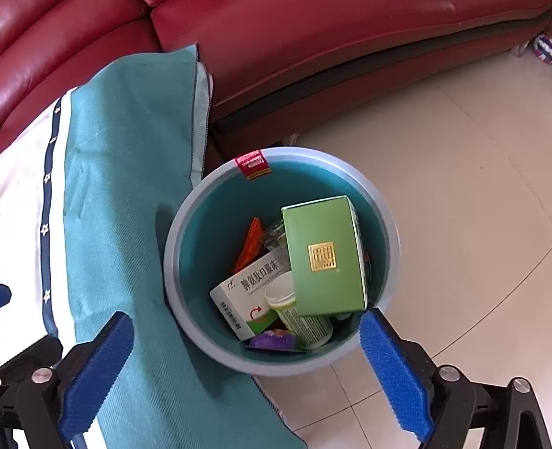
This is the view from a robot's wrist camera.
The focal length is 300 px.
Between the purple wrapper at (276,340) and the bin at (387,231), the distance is 0.159 metres.
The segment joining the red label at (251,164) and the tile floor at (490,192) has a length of 0.738 metres.
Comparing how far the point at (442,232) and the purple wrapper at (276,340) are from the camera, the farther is the point at (442,232).
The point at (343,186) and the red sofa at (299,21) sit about 0.394 metres from each other.
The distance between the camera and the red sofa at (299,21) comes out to 0.476 metres.
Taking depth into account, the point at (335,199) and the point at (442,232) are 0.571 metres apart.
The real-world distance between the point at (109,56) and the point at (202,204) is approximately 0.611 metres.
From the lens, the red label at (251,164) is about 0.320 metres away.
